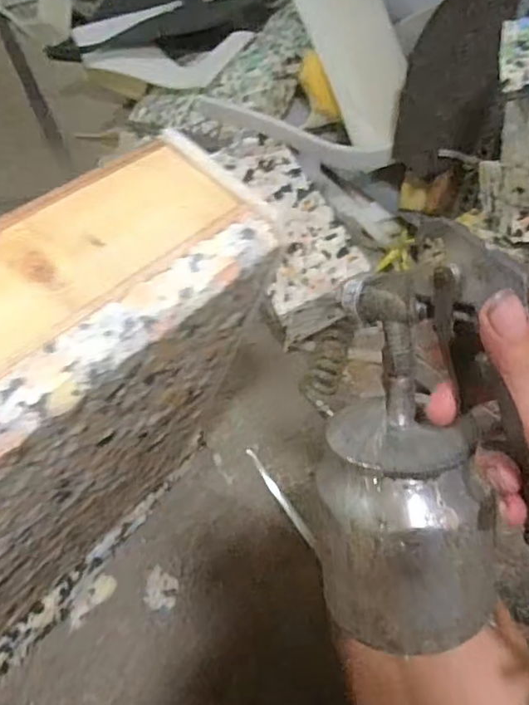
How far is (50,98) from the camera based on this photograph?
1715 millimetres

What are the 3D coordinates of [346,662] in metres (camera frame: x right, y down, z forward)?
(0.062, 0.233, 0.472)

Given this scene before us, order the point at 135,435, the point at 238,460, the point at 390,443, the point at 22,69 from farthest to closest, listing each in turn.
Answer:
the point at 22,69, the point at 238,460, the point at 135,435, the point at 390,443

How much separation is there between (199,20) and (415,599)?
1715mm

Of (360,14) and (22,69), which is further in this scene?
(22,69)

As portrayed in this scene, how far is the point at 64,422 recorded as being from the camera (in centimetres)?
37.3

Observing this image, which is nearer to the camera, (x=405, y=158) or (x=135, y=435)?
(x=135, y=435)

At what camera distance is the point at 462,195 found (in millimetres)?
1097

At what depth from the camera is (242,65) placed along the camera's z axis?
1293 mm

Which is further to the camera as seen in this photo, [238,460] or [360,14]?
[360,14]

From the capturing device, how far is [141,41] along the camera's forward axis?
1.530 meters

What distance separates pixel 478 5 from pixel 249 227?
0.706m

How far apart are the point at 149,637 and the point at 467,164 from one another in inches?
33.81

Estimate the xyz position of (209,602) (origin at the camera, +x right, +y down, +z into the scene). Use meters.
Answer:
(-0.070, 0.321, 0.814)

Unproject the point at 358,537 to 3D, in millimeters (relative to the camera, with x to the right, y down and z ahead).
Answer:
(49, 97, 329)

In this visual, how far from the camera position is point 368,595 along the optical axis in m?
0.341

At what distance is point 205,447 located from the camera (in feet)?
3.139

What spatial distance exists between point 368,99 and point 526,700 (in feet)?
3.650

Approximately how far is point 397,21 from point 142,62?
1.872 feet

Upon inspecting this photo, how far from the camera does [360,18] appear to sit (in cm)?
120.0

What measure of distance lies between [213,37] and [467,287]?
58.60 inches

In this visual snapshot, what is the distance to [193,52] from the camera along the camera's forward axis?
154.1 cm

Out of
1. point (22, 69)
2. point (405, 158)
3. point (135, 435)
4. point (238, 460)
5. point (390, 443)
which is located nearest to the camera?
point (390, 443)
